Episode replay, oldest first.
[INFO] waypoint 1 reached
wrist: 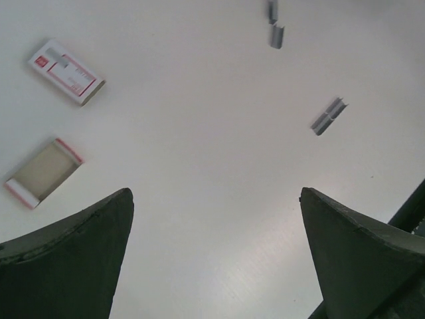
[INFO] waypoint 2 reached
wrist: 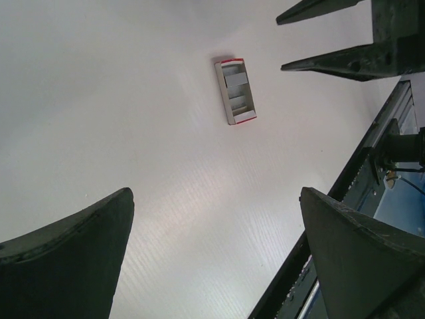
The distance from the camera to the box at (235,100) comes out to thirteen inches.
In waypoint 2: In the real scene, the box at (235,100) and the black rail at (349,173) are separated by thirteen inches, point to point.
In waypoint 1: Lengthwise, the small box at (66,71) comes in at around three inches.
